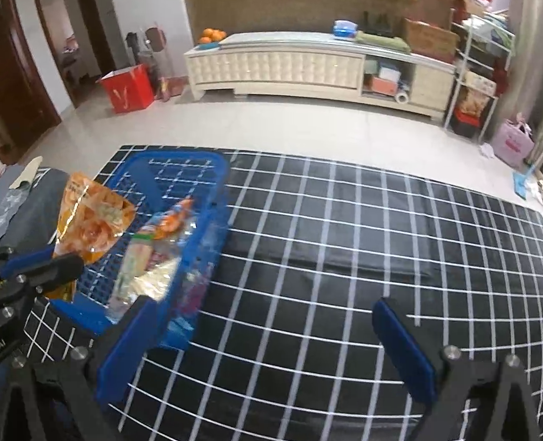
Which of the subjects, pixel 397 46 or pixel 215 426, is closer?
pixel 215 426

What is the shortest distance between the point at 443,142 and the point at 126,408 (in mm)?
1590

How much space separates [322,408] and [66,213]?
28.6 centimetres

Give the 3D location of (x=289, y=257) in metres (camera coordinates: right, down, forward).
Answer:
(0.022, 0.047, 0.326)

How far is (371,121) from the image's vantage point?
123.0 centimetres

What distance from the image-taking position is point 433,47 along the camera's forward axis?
0.934m

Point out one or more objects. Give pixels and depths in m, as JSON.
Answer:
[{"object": "white grid", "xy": [347, 258], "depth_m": 0.319}, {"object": "pale tiled floor", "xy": [264, 124], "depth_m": 1.241}]

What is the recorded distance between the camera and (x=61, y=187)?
56.8 cm

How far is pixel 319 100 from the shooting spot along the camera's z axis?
1.378m

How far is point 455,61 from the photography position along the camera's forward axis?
3.059ft

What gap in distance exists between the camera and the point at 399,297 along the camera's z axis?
0.279m

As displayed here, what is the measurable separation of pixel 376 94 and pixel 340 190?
1.180 m

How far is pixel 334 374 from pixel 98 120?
2184 millimetres

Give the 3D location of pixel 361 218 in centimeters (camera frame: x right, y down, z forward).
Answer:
(13.0, -0.3, 35.6)

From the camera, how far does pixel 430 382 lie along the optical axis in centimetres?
5.5

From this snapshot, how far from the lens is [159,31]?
1.318m

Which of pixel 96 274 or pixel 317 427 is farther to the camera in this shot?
pixel 96 274

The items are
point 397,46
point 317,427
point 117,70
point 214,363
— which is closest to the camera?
point 317,427
